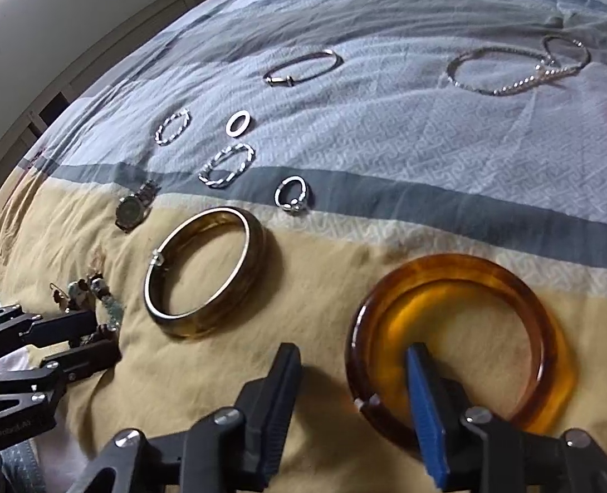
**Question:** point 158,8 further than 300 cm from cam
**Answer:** No.

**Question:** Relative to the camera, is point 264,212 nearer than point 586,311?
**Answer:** No.

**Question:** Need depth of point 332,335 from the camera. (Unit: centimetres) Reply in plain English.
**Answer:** Looking through the camera, point 332,335 is about 12.6 cm away.

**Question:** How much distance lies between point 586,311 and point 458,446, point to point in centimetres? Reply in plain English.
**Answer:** distance from point 586,311 to point 458,446 is roughly 7.9 cm

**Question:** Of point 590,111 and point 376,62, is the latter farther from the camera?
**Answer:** Yes.

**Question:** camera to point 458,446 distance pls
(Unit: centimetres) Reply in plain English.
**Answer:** The z-distance from the camera to point 458,446 is 6.2 cm.

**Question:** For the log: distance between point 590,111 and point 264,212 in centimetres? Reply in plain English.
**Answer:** distance from point 590,111 to point 264,212 is roughly 20.9 cm

